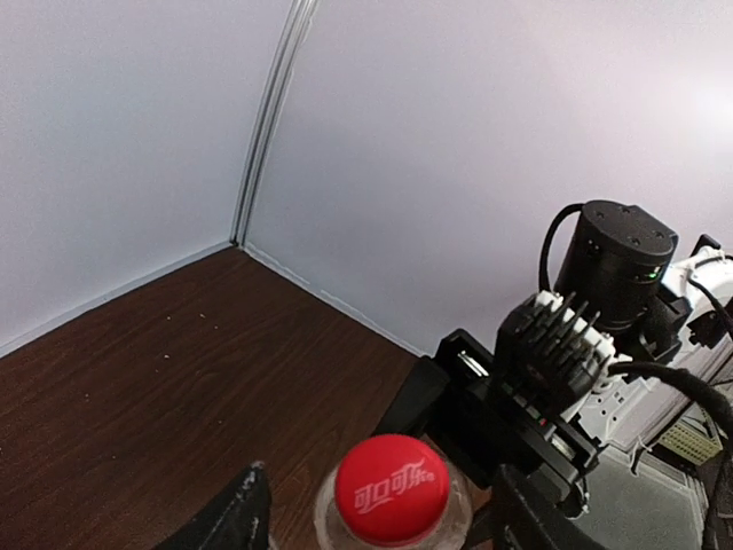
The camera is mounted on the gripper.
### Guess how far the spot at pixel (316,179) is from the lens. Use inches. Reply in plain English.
The z-distance from the camera to the spot at pixel (316,179) is 29.5 inches.

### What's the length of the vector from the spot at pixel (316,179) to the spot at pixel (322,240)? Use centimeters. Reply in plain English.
The distance from the spot at pixel (316,179) to the spot at pixel (322,240) is 12.6 centimeters.

